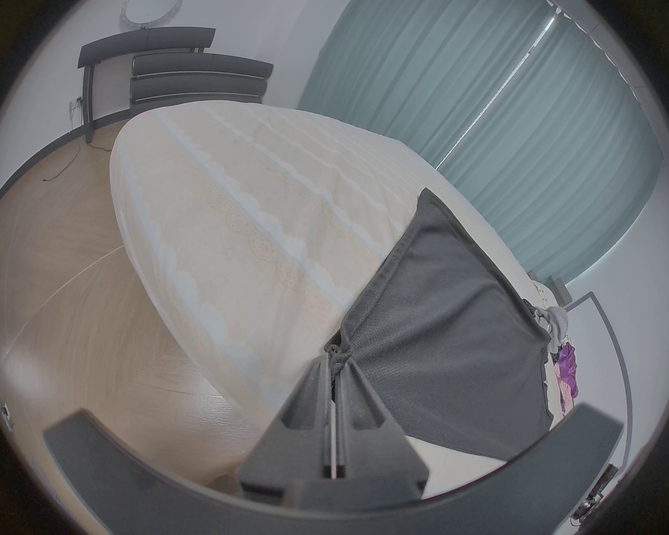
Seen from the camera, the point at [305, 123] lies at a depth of 33.7 cm.
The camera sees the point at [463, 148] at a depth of 107.4 cm.
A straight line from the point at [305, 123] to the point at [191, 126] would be 25.3 cm long.
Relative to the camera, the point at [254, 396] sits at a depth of 8.3 cm.
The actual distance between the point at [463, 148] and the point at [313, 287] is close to 170.1 cm.
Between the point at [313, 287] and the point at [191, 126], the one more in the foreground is the point at [313, 287].
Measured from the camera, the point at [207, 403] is 31.4 cm away.
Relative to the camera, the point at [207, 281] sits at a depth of 9.8 cm.
